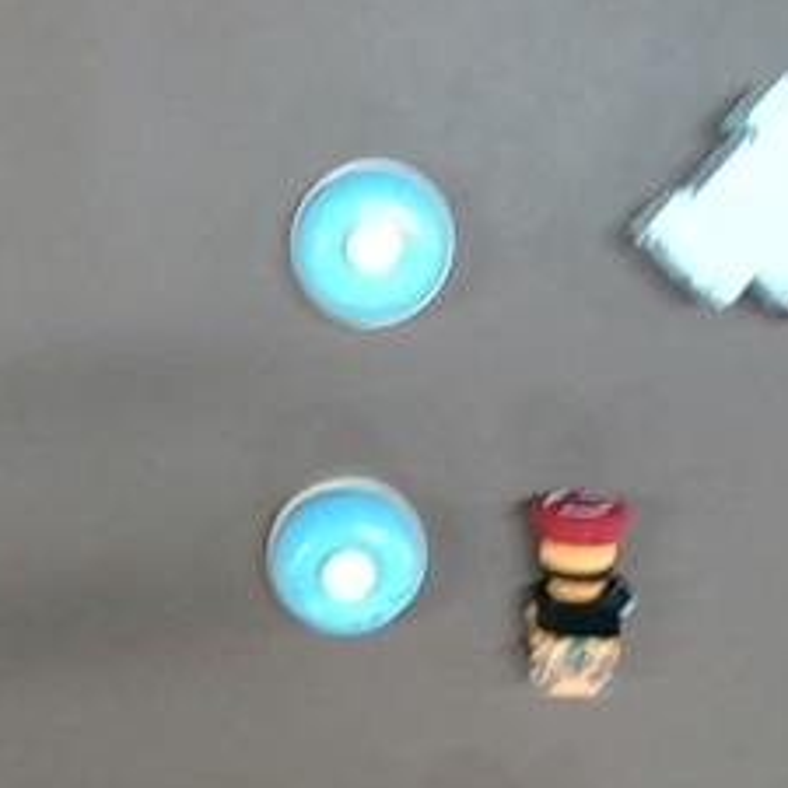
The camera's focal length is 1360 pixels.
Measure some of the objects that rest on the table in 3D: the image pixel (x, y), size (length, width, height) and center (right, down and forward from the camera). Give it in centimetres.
blue round button: [372, 243]; [6.0, 6.0, 3.2]; [-0.8, -5.8, 52.8] cm
blue round button: [348, 555]; [5.8, 5.5, 3.7]; [-2.0, 6.3, 54.0] cm
toy figure with red hat: [579, 607]; [7.7, 3.8, 3.0]; [7.3, 7.8, 55.0] cm

